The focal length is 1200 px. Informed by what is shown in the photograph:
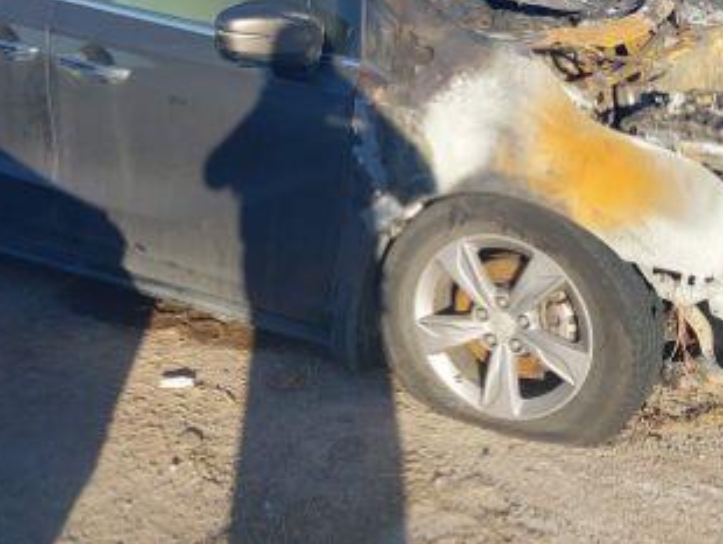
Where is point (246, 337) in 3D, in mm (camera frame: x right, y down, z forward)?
(-434, 244, 4518)

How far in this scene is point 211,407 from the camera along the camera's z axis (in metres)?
3.98

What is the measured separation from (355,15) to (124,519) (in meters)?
1.66

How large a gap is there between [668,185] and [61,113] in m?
2.10

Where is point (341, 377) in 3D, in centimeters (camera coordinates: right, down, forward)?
(-7, 36, 418)

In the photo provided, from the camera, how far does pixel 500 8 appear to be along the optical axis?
4.44 m

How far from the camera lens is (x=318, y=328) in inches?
157

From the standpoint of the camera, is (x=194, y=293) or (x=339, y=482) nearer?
(x=339, y=482)

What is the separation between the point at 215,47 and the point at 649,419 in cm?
184

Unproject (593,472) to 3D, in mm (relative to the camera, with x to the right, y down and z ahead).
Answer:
(676, 583, 3656)

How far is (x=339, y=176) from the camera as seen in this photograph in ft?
12.4

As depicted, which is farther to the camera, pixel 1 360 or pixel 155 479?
pixel 1 360

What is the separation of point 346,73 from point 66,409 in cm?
143

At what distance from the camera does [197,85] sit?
3.91 metres

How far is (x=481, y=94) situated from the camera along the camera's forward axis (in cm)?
360

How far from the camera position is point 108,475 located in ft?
11.7

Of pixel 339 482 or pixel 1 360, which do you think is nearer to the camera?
pixel 339 482

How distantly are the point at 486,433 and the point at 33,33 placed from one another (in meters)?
2.10

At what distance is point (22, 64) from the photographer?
13.9 feet

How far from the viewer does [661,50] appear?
4.34 m

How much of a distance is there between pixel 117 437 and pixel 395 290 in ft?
3.24
